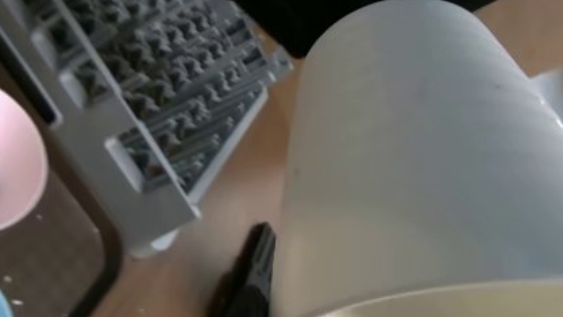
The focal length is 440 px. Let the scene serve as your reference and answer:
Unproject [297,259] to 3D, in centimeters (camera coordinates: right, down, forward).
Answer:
(0.3, 1.7, 7.6)

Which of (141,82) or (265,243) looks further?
(265,243)

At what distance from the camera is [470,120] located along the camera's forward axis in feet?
0.25

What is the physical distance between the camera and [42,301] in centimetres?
35.5

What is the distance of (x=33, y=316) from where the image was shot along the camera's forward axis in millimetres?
344

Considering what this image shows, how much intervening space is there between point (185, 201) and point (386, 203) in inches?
14.36

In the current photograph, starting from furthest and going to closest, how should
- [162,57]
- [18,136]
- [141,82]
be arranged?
[162,57] > [141,82] > [18,136]

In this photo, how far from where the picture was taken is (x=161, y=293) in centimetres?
47.8

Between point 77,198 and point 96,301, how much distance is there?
0.323 ft

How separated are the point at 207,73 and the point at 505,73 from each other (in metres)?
0.61

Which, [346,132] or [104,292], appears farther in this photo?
[104,292]

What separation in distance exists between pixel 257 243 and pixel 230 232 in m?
0.07

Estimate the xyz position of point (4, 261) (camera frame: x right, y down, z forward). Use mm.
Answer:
(-220, 82, 339)

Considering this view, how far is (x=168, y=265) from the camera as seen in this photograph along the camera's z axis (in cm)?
50.1

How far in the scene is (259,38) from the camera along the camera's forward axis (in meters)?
0.80

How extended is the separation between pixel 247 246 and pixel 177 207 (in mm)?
267

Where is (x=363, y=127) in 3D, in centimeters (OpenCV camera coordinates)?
(1.5, -0.6, 8.3)

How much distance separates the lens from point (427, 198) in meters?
0.07

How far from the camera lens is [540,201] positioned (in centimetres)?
6.6

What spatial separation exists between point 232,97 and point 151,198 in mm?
309

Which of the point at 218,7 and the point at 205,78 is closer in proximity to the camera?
the point at 205,78

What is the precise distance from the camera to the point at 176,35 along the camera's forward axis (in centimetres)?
64.1

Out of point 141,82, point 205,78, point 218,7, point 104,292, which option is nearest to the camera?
point 104,292
